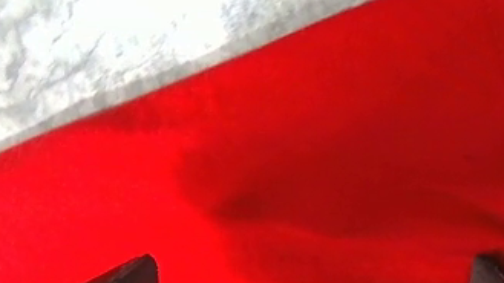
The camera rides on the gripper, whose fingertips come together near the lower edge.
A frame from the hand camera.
<question>Sideways adjustment for the red cloth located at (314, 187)? Answer in a sentence.</question>
<answer>With respect to the gripper tips, the lateral displacement of the red cloth is 0.1 centimeters to the right.</answer>
<question>Tell me how much farther the gripper must advance to line up with the red cloth. Answer in a sentence.</question>
<answer>Moving straight along its axis, the tool tip reaches the level of the red cloth after 1.5 centimeters.</answer>
